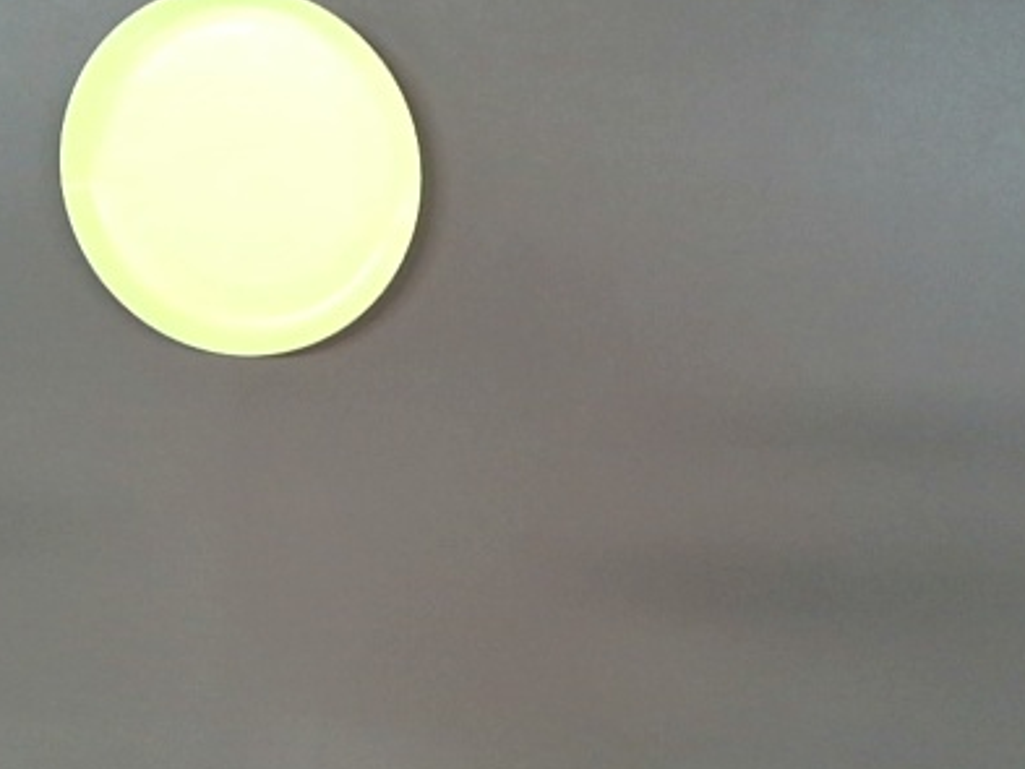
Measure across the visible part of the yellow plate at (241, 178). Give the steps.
True size ≈ 18.5 cm
Opposite edges: (61, 170), (418, 170)
Size in the image = 418 − 61 = 357 px
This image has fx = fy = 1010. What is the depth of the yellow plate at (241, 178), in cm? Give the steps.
Depth = focal length × true size / size in the image = 1010 × 18.5 / 357 = 52.3 cm
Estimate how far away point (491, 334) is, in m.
0.55
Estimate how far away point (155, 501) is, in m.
0.58
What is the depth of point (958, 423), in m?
0.56
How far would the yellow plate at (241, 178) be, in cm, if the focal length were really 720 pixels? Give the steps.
Depth = focal length × true size / size in the image = 720 × 18.5 / 357 = 37.3 cm
